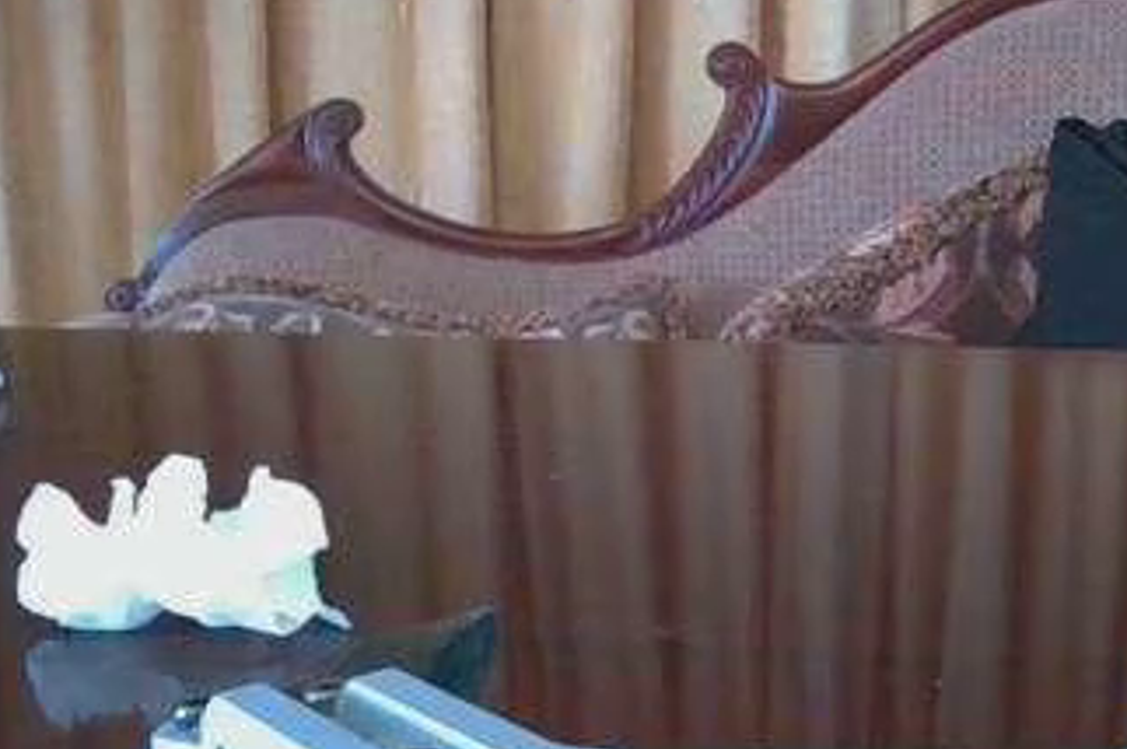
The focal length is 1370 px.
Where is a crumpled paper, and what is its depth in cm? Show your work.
Position in the image: (169, 554)
Opposite edges: (15, 542), (326, 547)
Size in pixels = √((326 - 15)² + (547 - 542)²) = 311 px
Physical size ≈ 7.9 cm
Distance = focal length · physical size / size in pixels = 1370 · 7.9 / 311 = 34.8 cm
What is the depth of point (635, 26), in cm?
234.5
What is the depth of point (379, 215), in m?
1.883
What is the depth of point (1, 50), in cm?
237.8
